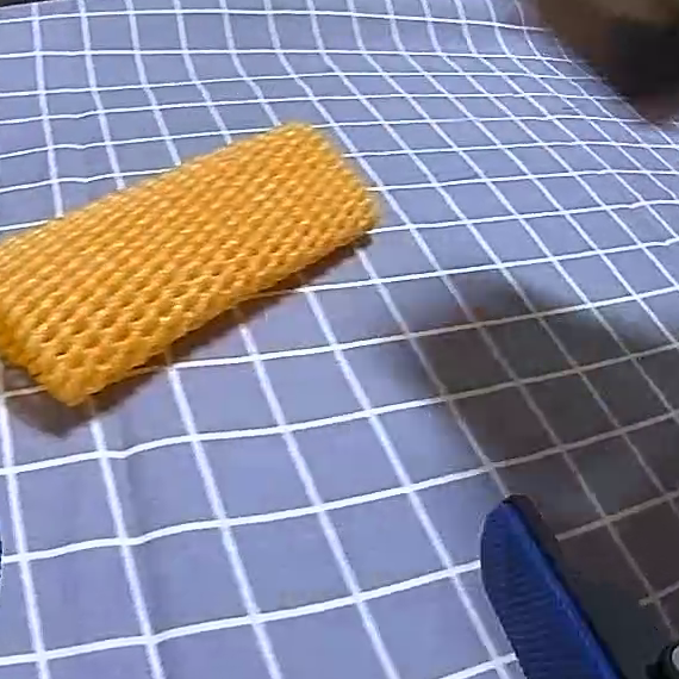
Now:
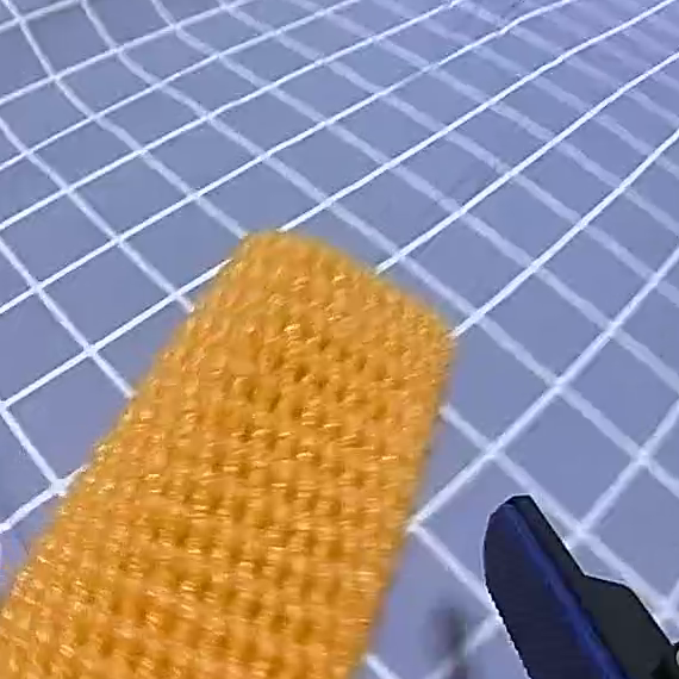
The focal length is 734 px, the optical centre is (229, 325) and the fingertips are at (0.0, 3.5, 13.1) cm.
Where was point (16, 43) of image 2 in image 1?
[220, 24]
